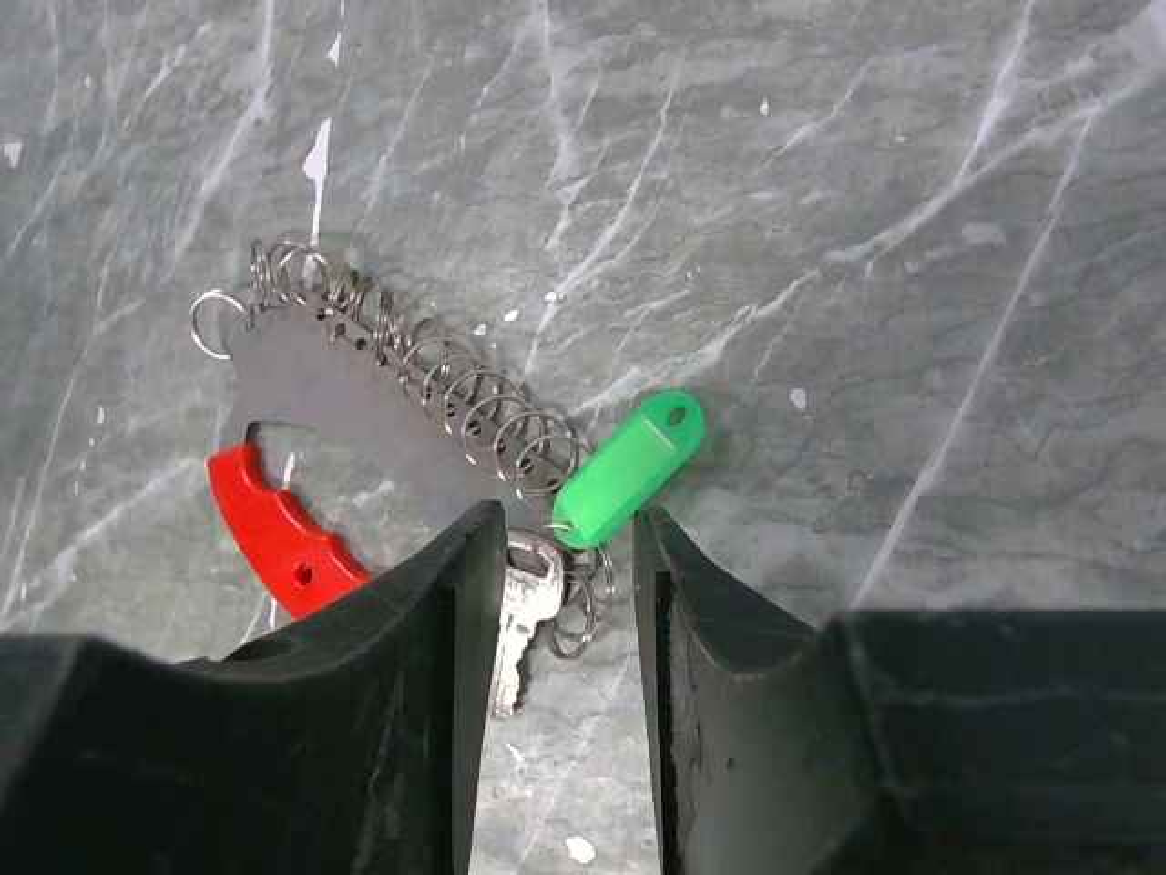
If I'm looking through this camera, how far away is the small silver key? Answer in inches. Return JSON.
Answer:
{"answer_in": 7.6}
